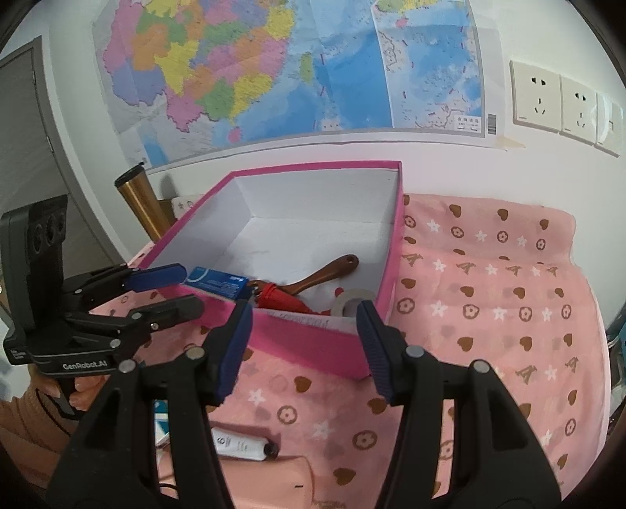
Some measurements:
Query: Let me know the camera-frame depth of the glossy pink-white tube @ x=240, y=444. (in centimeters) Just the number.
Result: 15.3
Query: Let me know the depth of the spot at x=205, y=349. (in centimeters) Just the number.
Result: 7.5
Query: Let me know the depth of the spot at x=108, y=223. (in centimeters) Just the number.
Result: 110.2
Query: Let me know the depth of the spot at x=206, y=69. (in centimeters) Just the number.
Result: 31.6
